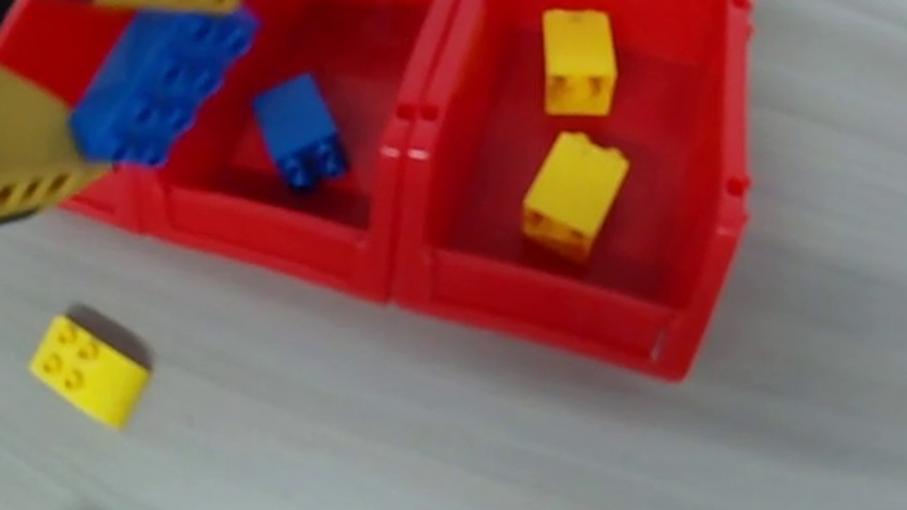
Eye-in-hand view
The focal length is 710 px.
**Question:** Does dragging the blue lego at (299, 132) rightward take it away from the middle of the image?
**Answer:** no

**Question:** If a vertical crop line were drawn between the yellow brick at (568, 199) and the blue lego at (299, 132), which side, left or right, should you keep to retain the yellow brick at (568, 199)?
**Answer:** right

